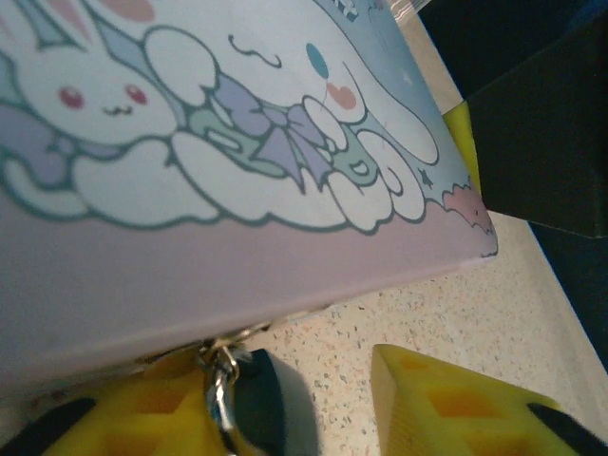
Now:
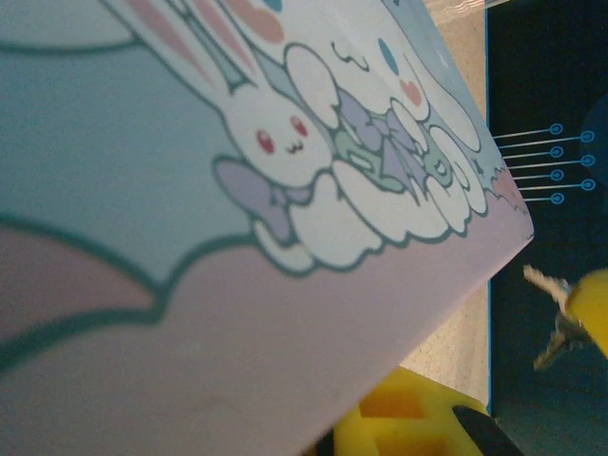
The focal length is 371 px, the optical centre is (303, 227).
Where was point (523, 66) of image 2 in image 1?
[474, 43]
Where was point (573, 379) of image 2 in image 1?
out of view
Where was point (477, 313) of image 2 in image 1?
[549, 286]
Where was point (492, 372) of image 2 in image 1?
[597, 348]
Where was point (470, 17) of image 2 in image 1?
[406, 20]
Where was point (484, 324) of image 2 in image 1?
[561, 296]
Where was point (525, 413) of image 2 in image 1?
out of view
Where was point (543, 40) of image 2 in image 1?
[481, 15]
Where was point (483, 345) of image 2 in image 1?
[572, 319]
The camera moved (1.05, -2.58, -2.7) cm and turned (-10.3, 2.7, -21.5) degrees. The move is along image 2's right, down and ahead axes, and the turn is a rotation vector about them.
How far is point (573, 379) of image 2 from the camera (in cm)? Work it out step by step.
Match in image 1: out of view, so can't triangulate
Depth ~ 55.8 cm
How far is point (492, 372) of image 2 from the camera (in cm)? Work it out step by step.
Match in image 1: (597, 348)
Lens distortion: small
Corrected for the turn = (597, 348) rotated by (10.3, -2.7, 21.5) degrees = (507, 362)
Disparity in x = 507 - 492 = 15 px
Pixels from centre = 507 - 303 = 204 px
Depth = (focal length * move right - pixels from centre * move ahead) / disparity = (371 * 1.05 - 204 * (-2.7)) / 15 = (389.55 - (-550.8)) / 15 = 940.35 / 15 = 62.7 cm
